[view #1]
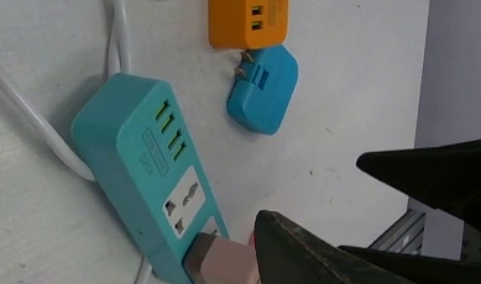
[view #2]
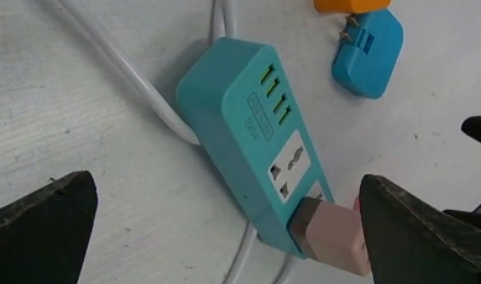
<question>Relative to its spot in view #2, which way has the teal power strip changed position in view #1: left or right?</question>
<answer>left</answer>
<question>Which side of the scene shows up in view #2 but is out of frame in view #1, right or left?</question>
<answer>left</answer>
